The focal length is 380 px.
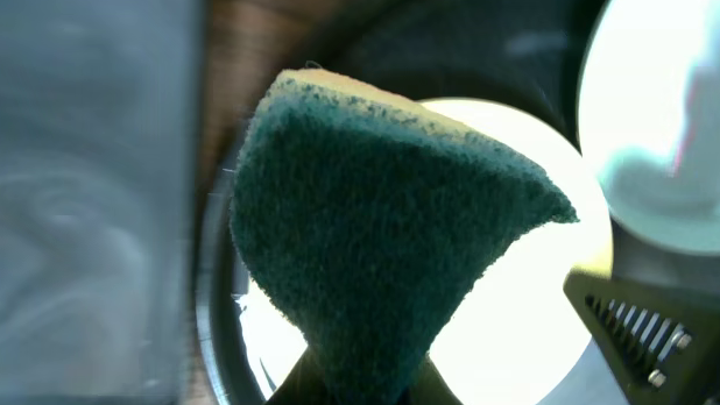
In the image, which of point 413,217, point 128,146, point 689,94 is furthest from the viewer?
point 689,94

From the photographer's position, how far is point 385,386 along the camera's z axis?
2.59 inches

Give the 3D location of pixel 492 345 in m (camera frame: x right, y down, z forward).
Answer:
(0.077, 0.083, 0.217)

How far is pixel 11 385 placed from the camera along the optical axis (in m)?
0.19

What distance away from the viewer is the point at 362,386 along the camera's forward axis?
6.6 centimetres

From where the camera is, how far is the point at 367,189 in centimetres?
6.0

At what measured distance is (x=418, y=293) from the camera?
6.4 cm

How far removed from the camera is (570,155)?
18.9 centimetres

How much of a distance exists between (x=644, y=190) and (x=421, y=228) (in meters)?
0.21

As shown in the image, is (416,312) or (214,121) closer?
(416,312)

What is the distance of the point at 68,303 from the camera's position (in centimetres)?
18.5

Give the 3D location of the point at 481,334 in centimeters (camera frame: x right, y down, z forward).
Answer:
(7.0, 7.6, 21.7)

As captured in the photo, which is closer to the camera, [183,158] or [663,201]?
[183,158]

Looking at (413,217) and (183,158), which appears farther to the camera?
(183,158)

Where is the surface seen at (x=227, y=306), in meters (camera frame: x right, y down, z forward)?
(-0.068, 0.054, 0.195)

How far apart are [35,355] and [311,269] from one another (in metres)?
0.21

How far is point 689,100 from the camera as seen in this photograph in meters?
0.20

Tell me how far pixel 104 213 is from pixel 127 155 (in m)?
0.03

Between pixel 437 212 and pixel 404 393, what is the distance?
0.03 meters

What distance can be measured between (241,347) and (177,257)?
5.9cm

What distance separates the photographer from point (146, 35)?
163mm

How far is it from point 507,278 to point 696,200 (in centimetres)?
11.7

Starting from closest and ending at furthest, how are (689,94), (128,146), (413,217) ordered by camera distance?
(413,217) → (128,146) → (689,94)
